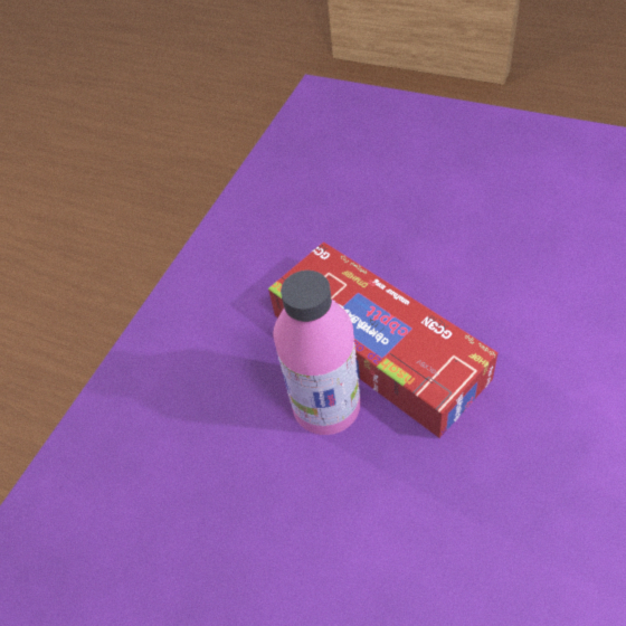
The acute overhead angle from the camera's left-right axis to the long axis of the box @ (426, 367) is 44°.
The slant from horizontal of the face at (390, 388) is 90°.
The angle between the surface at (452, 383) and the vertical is 90°.
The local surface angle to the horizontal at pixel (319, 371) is 90°.
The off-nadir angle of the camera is 37°.
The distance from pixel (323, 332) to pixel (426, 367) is 10 centimetres.
